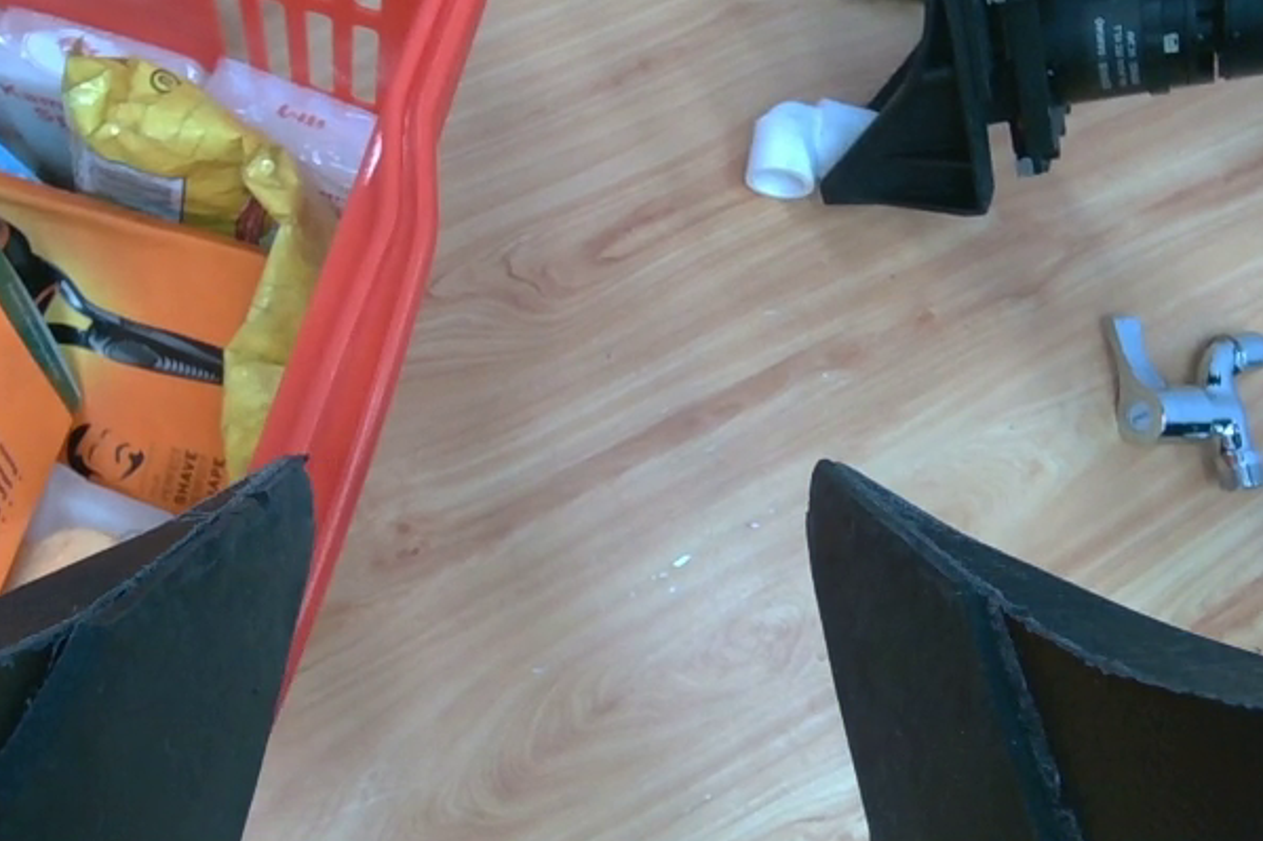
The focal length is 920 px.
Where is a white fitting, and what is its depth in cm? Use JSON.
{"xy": [808, 135], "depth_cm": 43.9}
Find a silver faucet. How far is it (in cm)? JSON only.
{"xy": [1162, 414], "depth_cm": 43.3}
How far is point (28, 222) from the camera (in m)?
0.293
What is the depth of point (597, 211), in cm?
45.1
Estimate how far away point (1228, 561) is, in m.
0.447
